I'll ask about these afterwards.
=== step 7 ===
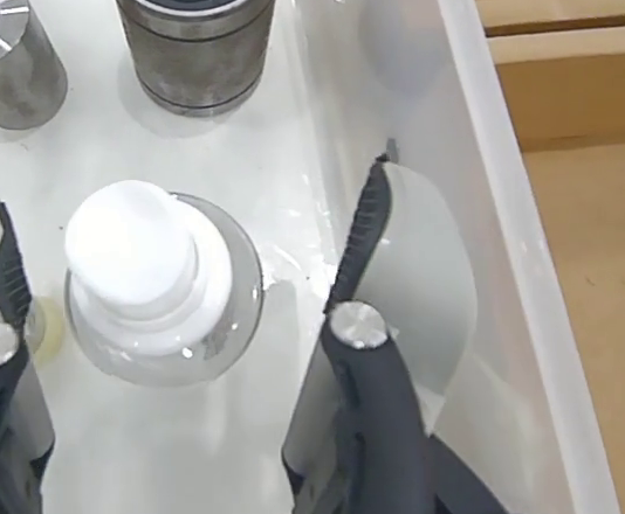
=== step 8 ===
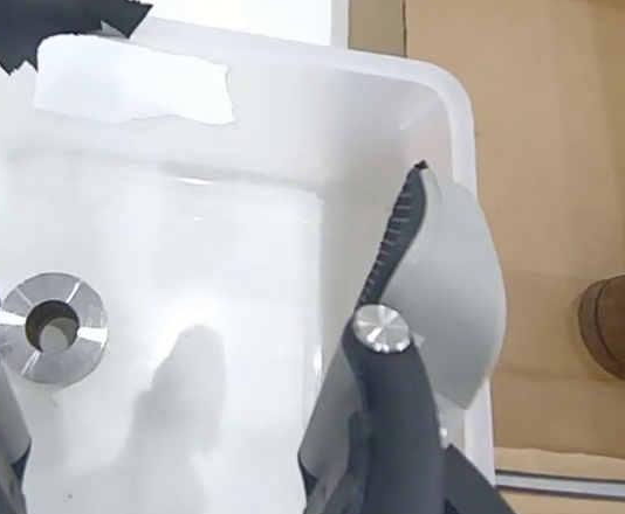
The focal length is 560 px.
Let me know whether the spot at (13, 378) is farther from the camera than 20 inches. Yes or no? No
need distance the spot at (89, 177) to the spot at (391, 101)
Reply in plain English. It's about 5.5 inches.
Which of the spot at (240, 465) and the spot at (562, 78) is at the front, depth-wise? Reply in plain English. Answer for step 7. The spot at (562, 78) is closer.
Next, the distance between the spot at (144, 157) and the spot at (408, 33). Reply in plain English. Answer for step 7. roughly 4.4 inches
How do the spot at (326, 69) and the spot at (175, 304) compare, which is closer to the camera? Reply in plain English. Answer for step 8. The spot at (326, 69) is nearer.
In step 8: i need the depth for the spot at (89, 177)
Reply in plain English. Estimated at 9.7 inches.
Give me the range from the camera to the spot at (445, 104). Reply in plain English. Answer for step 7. I'd say 5.1 inches.
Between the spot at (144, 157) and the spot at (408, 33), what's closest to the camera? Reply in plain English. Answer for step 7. That would be the spot at (408, 33).
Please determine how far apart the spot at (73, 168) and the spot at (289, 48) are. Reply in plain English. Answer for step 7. Approximately 3.9 inches.
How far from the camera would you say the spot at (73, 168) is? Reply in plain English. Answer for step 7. It's roughly 7.9 inches from the lens.
